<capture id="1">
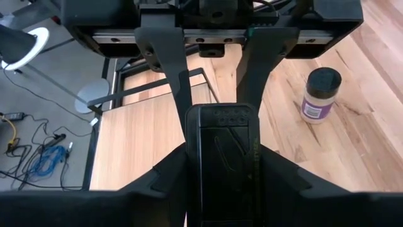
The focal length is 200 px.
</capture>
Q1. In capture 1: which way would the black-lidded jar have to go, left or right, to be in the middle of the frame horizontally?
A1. left

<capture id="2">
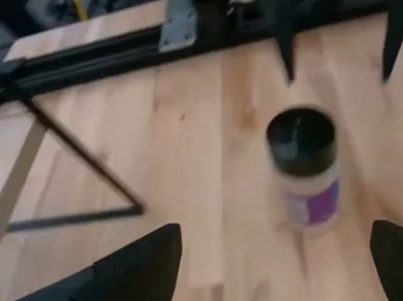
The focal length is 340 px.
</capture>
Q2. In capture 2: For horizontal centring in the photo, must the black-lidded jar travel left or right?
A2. left

